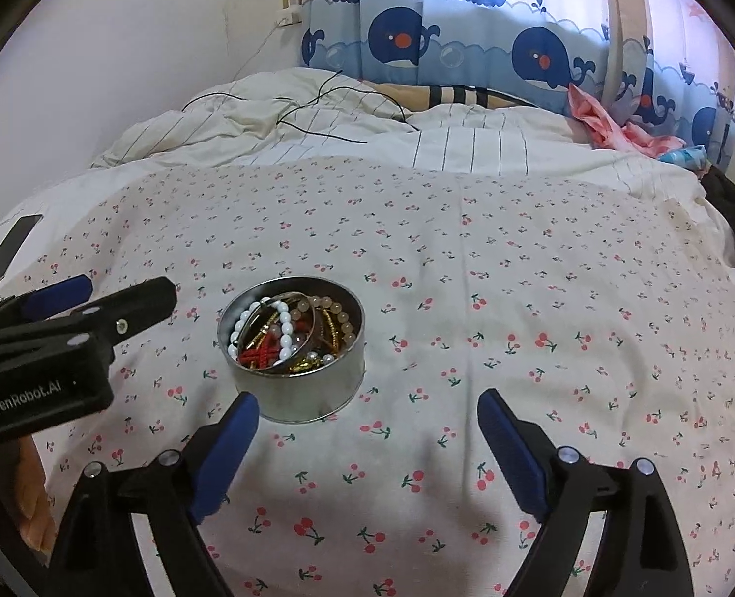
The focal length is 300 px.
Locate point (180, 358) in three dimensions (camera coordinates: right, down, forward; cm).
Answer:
(-15.8, 4.8, 21.5)

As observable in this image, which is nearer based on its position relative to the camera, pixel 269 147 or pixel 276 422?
pixel 276 422

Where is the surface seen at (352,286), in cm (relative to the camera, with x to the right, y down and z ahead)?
(-1.4, -1.1, 28.3)

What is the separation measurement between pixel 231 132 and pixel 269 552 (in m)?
0.84

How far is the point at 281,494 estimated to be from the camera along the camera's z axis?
145 mm

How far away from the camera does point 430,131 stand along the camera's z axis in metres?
0.55

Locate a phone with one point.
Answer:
(13, 248)

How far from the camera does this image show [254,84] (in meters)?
0.68

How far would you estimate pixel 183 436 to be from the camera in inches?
6.66

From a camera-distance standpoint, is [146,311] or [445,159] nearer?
[146,311]

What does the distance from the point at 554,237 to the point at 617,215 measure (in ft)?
0.59

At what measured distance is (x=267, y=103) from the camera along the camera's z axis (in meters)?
0.67

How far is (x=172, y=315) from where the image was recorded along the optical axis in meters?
0.26

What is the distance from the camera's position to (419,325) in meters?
0.24

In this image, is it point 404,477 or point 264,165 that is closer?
point 404,477

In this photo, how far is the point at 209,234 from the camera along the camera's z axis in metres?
0.35

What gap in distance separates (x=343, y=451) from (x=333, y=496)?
0.03 meters

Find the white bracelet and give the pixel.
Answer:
(283, 329)

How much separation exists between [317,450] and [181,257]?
0.28 metres

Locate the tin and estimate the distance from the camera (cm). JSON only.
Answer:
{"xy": [308, 388], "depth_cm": 16.2}
